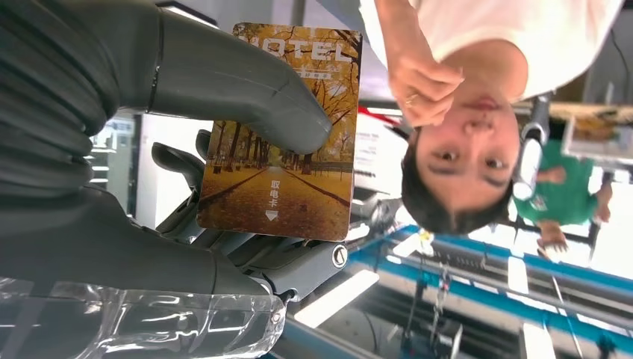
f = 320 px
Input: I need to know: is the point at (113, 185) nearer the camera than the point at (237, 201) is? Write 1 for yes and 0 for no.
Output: 0
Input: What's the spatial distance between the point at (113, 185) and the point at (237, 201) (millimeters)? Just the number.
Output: 4023
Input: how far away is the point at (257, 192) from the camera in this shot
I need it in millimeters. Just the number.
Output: 123
